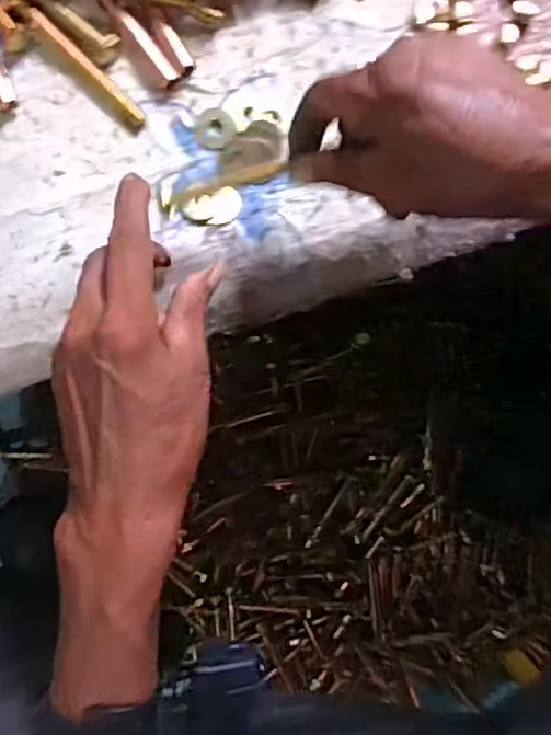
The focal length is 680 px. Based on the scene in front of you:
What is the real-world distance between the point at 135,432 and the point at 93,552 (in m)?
0.057

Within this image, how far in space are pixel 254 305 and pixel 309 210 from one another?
0.211 ft

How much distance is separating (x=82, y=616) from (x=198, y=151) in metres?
0.259

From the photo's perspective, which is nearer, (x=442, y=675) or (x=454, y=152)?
(x=454, y=152)

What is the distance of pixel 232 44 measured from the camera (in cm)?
40.5

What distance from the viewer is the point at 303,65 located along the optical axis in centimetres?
40.8

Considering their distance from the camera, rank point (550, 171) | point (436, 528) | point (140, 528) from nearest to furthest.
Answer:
point (550, 171)
point (140, 528)
point (436, 528)

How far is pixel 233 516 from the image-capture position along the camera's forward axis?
76.9 centimetres

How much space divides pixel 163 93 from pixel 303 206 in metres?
0.109

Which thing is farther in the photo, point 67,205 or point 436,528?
point 436,528

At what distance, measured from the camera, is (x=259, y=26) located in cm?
40.8

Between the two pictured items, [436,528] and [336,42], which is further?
[436,528]

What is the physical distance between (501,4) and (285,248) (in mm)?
216

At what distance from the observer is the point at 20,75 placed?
0.391 m

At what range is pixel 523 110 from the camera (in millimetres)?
277

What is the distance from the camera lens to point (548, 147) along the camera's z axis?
273 millimetres

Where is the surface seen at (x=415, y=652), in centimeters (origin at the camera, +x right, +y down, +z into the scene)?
(16.8, 34.0, 83.6)

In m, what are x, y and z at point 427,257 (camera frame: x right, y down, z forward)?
(0.093, -0.067, 0.412)

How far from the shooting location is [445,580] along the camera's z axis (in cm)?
82.0

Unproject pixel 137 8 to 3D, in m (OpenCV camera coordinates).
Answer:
(-0.082, -0.213, 0.390)

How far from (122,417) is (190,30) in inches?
9.92

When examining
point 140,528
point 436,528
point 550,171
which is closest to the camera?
point 550,171

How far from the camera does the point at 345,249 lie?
0.395 m
